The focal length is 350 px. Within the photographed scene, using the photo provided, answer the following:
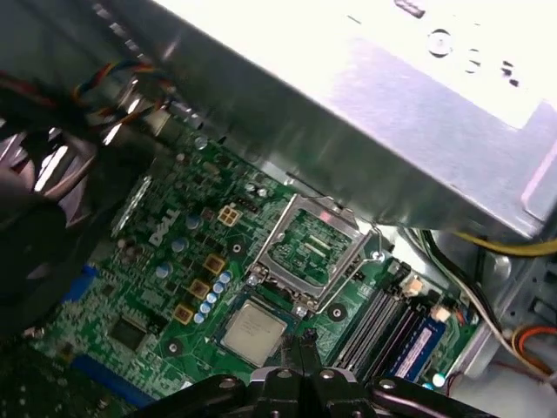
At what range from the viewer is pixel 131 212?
0.22 m

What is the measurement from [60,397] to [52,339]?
5.0cm

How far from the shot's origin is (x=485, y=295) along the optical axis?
21.0 cm

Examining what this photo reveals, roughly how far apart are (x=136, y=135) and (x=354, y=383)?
16.2 cm

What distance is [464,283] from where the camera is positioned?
0.21 m

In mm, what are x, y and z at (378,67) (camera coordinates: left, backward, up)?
(-23, -77, 33)

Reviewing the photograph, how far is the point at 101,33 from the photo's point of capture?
0.13 metres

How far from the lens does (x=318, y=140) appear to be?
0.10 metres

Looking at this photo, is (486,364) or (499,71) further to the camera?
(486,364)

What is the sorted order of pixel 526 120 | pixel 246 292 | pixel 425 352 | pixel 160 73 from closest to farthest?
pixel 526 120 → pixel 160 73 → pixel 425 352 → pixel 246 292

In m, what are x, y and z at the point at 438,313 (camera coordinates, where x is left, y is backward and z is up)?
(-0.092, -0.195, -0.057)

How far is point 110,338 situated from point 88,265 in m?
0.05

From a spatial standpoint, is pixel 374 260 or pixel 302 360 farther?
pixel 374 260

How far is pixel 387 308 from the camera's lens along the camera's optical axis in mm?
212

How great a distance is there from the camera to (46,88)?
0.13 m

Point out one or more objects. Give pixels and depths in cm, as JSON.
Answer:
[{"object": "cpu", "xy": [253, 329], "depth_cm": 21.3}, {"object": "grey metal box", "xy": [418, 104], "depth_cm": 7.6}]

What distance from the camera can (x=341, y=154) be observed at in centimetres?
10.5

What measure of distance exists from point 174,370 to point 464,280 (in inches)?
7.48
